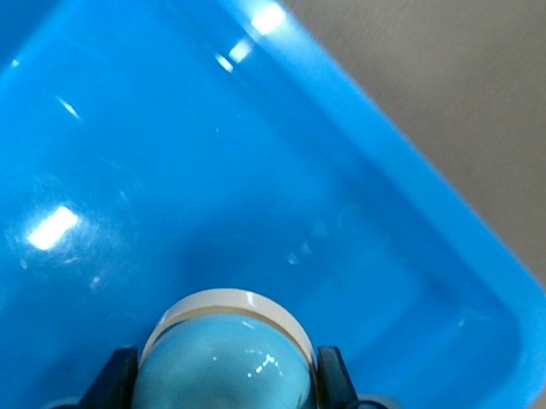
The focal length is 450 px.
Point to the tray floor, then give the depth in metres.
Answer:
(147, 145), 0.182 metres

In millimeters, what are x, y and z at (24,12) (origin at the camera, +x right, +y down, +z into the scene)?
(-92, -72, 162)

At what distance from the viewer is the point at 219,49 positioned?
0.575ft

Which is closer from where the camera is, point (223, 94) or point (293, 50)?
point (293, 50)

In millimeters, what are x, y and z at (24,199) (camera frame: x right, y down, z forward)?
(-104, -2, 183)

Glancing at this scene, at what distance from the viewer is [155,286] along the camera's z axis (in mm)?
193

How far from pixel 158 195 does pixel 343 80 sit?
8.8cm

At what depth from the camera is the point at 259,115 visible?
7.20 inches

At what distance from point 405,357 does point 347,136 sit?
11.0 cm

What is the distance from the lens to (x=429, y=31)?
18.4cm

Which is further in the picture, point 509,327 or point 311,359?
point 509,327

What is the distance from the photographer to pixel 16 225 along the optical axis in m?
0.18

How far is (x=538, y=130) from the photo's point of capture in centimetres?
19.4

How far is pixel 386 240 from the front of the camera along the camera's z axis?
195mm

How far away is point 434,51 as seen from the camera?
0.19 meters

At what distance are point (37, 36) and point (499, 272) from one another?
199mm

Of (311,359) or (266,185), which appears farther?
(266,185)

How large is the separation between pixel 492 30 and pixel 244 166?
0.380ft

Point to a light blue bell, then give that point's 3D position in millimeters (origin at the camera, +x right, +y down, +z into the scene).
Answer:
(225, 386), at (-13, 51, 124)
